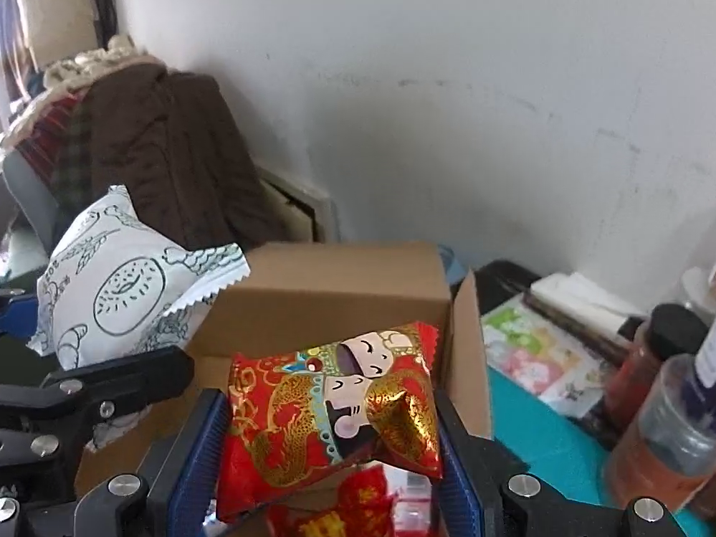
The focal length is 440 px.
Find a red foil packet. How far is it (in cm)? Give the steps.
Position in the image: (327, 408)
Endpoints: (225, 439), (432, 402)
Size in pixels = √((432 - 225)² + (439 - 402)²) = 210 px
Actual size ≈ 4.9 cm
Depth = focal length · actual size / size in pixels = 440 · 4.9 / 210 = 10.3 cm
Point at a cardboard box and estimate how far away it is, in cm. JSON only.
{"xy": [304, 295], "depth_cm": 34.5}
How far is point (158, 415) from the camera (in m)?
0.34
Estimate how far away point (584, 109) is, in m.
0.37
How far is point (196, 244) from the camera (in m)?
0.82
